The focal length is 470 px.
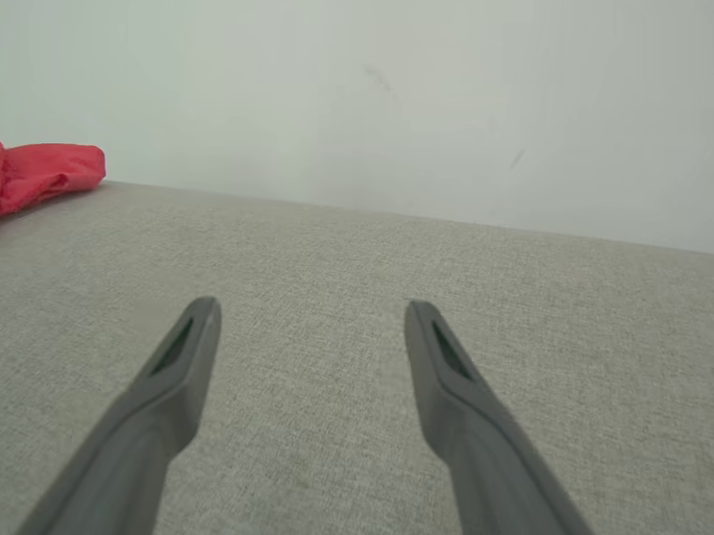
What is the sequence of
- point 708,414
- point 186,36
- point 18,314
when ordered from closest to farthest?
1. point 708,414
2. point 18,314
3. point 186,36

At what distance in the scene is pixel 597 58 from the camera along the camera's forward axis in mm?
422

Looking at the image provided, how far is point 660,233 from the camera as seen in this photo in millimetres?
483

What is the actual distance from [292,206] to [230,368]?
7.18 inches

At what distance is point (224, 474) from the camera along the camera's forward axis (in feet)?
0.57

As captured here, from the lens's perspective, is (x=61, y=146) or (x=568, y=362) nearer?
(x=568, y=362)

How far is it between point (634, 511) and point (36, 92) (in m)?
0.87

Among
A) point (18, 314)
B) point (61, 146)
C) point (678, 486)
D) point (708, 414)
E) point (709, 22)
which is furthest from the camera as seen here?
point (61, 146)

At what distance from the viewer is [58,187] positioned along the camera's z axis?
0.39m

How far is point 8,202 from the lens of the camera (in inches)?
14.05

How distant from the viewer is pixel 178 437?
0.264 ft

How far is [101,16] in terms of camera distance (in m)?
0.57

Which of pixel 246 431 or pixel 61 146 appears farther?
pixel 61 146

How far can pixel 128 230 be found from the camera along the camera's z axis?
0.34 m

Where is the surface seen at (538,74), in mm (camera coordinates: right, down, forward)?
(167, -179, 444)

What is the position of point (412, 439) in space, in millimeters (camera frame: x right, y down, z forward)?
(21, 66, 187)

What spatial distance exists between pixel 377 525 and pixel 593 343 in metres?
0.14

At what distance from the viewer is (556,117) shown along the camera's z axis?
458mm

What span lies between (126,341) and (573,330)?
0.737ft

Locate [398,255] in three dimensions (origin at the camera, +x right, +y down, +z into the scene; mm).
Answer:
(25, -7, 308)

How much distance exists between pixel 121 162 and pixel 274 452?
0.65 m
